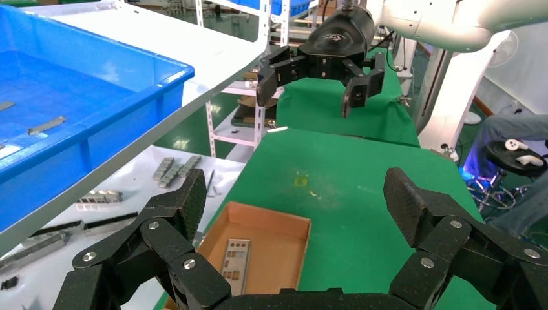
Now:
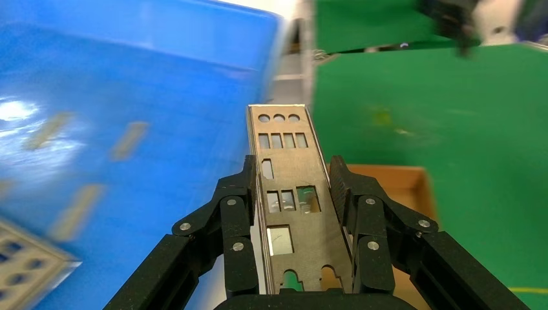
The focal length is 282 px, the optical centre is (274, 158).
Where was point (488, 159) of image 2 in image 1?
[372, 227]
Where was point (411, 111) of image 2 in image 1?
[327, 180]
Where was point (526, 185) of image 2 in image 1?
[394, 251]
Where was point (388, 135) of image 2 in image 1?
[300, 194]
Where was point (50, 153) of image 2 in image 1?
out of view
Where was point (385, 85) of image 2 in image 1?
[314, 157]
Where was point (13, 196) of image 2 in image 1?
out of view
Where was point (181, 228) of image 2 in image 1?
on the gripper
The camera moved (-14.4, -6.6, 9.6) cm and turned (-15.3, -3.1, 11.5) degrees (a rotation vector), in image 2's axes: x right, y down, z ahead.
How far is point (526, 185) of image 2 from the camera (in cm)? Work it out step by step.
In image 1: (394, 251)
Lens distortion: small
With the camera's turn undone = (394, 251) rotated by (15.3, 3.1, -11.5) degrees = (416, 148)
Disparity in x = 416 − 526 = -110 px
Pixels from centre = 416 − 274 = 142 px
Depth = (focal length × move right − pixels from centre × move ahead) ÷ disparity = (282 × (-14.4) − 142 × 9.6) ÷ (-110) = (-4060.8 − 1363.2) ÷ (-110) = -5424 ÷ (-110) = 49.3 cm
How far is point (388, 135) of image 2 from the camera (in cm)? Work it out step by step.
In image 1: (300, 194)
Lens distortion: small
With the camera's turn undone = (300, 194) rotated by (15.3, 3.1, -11.5) degrees = (315, 111)
Disparity in x = 315 − 388 = -73 px
Pixels from centre = 315 − 274 = 41 px
Depth = (focal length × move right − pixels from centre × move ahead) ÷ disparity = (282 × (-14.4) − 41 × 9.6) ÷ (-73) = (-4060.8 − 393.6) ÷ (-73) = -4454.4 ÷ (-73) = 61.0 cm
